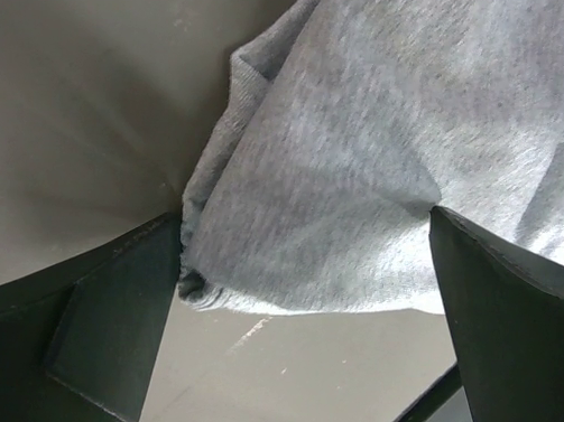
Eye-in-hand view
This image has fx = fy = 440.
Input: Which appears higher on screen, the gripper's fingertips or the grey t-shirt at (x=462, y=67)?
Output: The grey t-shirt at (x=462, y=67)
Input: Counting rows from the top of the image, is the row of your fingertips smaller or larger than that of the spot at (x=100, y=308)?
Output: Smaller
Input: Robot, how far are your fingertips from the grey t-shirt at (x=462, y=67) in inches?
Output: Roughly 3in
